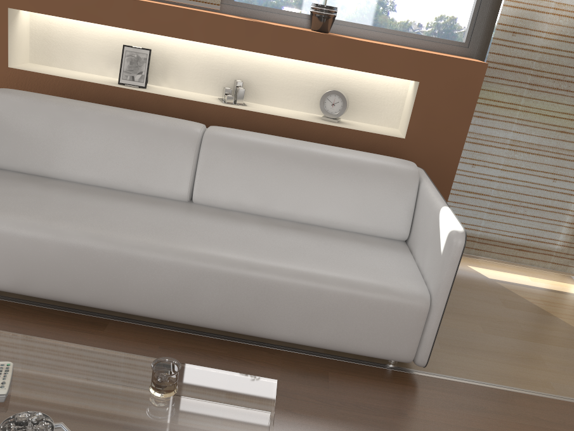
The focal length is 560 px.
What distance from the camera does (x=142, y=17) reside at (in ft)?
9.75

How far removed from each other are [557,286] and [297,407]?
218 cm

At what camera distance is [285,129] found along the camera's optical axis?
3.15 meters

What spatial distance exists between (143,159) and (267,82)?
1033 millimetres

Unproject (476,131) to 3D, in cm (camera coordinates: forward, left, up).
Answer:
(320, -107, 47)

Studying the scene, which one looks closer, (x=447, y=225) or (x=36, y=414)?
(x=36, y=414)

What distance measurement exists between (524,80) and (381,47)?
0.82 metres

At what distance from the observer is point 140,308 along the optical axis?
2.21 metres

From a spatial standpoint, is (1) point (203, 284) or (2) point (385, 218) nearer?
(1) point (203, 284)

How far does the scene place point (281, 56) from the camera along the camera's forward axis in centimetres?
302

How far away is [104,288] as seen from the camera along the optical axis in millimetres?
2188

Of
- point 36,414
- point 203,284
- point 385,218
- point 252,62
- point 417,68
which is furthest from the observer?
point 252,62

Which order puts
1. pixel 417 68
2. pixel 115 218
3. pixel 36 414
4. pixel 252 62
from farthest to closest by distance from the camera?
pixel 252 62, pixel 417 68, pixel 115 218, pixel 36 414

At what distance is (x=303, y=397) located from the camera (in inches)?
81.3

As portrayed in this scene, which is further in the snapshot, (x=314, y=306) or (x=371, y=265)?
(x=371, y=265)

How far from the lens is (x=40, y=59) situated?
131 inches

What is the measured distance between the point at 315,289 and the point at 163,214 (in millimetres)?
775

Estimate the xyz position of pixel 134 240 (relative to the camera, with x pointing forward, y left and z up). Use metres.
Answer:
(2.16, 0.59, -0.10)

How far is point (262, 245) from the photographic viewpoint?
7.61ft

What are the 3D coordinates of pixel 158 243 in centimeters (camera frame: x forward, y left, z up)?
(217, 50, -11)

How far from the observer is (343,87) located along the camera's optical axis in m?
3.31

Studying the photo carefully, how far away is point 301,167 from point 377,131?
0.77m

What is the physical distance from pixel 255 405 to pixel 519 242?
2.43m
